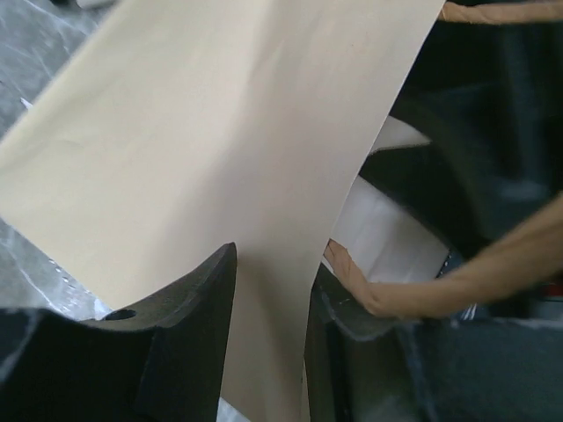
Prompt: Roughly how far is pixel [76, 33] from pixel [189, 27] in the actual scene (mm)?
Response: Looks like 141mm.

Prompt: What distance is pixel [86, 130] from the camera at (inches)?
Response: 10.9in from the camera.

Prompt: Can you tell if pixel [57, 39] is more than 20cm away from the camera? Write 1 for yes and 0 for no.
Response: 1

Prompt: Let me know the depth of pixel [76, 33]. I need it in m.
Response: Looks like 0.321m.

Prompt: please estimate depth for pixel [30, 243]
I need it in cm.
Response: The camera is 30.3cm from pixel [30, 243].

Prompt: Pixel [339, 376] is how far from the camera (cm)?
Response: It's about 5.4cm away.

